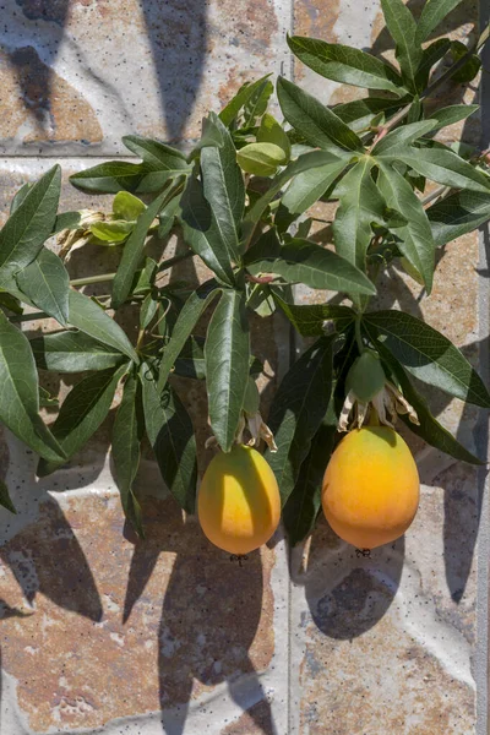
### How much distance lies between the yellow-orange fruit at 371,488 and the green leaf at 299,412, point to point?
2.0 inches

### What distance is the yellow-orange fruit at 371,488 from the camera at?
20.9 inches

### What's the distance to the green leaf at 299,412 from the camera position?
22.1 inches

